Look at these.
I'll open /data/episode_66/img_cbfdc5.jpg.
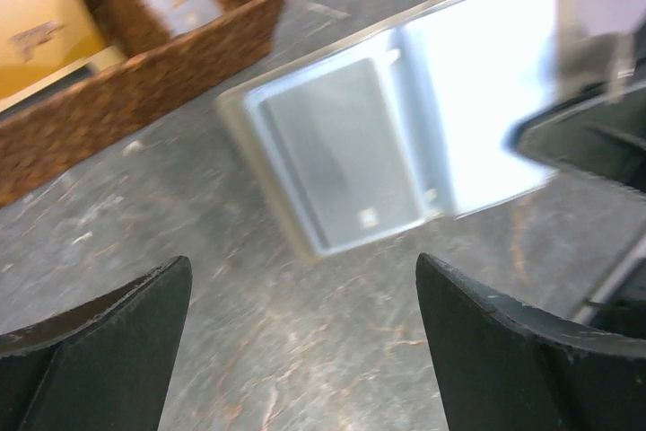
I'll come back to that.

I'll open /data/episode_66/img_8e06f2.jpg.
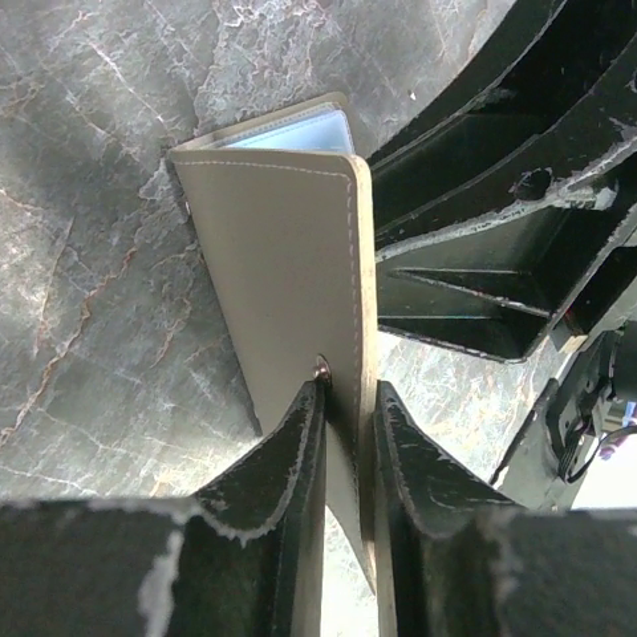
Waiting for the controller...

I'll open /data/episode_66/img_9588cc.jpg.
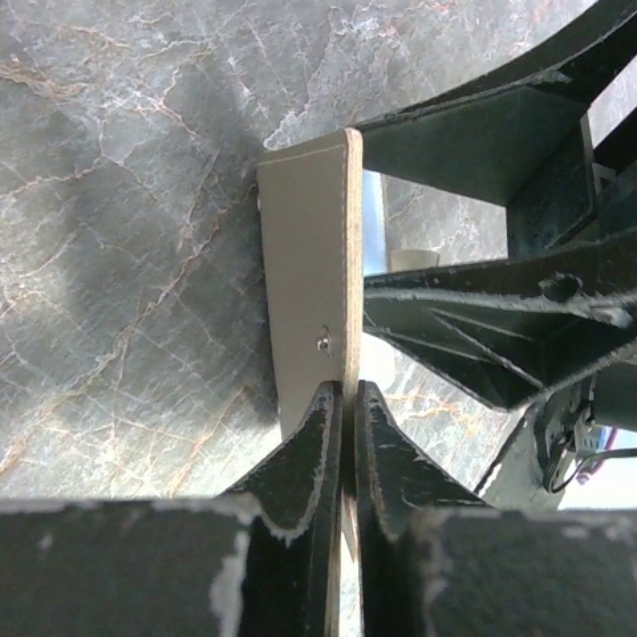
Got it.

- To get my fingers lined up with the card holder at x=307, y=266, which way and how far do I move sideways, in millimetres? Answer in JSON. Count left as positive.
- {"left_mm": 13}
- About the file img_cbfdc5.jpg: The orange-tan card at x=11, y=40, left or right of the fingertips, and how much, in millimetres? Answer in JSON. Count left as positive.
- {"left_mm": 184}
